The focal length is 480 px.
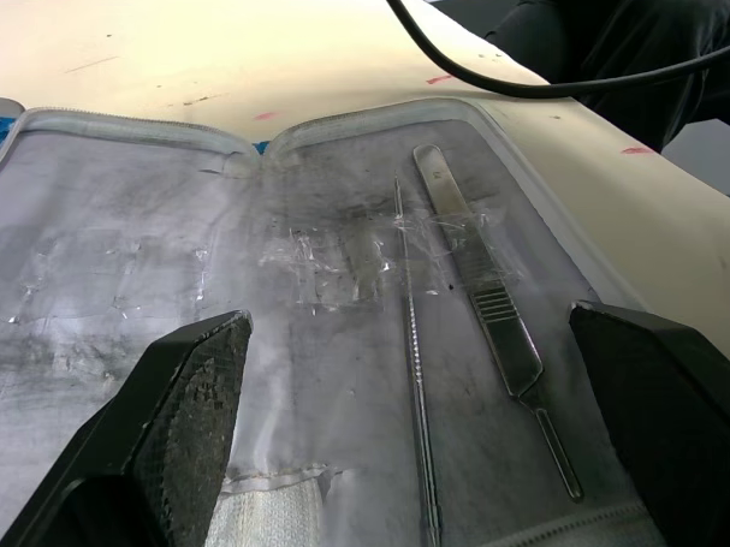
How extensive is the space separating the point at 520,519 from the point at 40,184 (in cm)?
16.5

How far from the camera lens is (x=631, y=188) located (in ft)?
0.444

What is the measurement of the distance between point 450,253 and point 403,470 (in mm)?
56

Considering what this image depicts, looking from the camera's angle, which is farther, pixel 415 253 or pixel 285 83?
pixel 285 83

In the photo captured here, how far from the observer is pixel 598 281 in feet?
0.354

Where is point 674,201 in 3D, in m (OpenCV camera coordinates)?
(0.086, -0.020, 0.129)

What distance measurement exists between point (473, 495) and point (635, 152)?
0.125 m

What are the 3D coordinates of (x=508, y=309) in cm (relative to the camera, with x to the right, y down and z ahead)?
(3.2, 0.8, 10.7)

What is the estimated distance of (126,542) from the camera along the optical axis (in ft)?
0.190

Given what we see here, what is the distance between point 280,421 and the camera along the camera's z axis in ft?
0.310

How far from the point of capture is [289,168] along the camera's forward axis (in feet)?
0.527

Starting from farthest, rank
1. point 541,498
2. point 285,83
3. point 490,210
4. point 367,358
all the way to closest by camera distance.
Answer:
point 285,83
point 490,210
point 367,358
point 541,498

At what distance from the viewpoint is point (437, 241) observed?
0.124 metres

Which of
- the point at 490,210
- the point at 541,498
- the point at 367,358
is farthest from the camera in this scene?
the point at 490,210

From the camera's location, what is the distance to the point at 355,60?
24.8 cm

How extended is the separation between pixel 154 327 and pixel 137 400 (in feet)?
0.175

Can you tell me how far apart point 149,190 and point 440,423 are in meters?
0.118

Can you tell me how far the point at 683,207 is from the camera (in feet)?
0.417

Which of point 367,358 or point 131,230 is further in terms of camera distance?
point 131,230

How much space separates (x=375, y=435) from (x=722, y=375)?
0.057 m

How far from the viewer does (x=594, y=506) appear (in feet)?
0.252

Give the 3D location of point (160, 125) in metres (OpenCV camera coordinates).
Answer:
(-0.076, -0.055, 0.175)

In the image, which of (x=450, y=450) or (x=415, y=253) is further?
(x=415, y=253)
